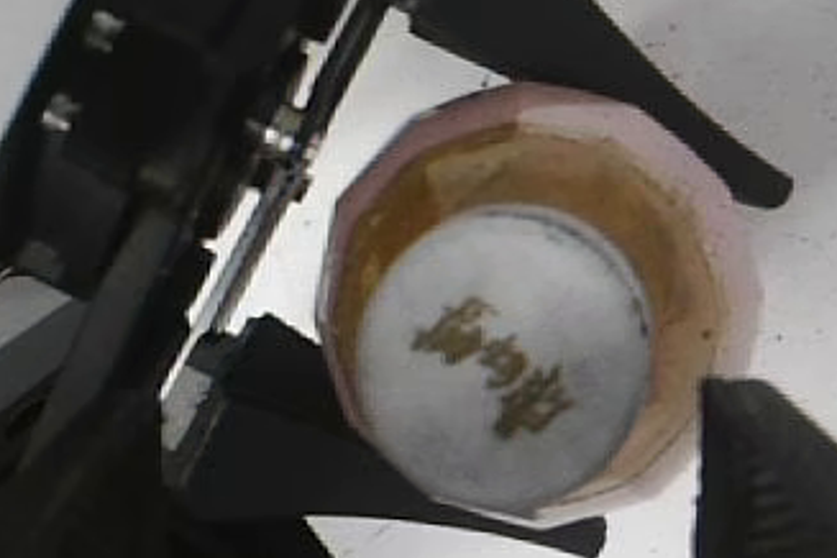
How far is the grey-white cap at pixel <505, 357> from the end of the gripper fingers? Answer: 14 millimeters.
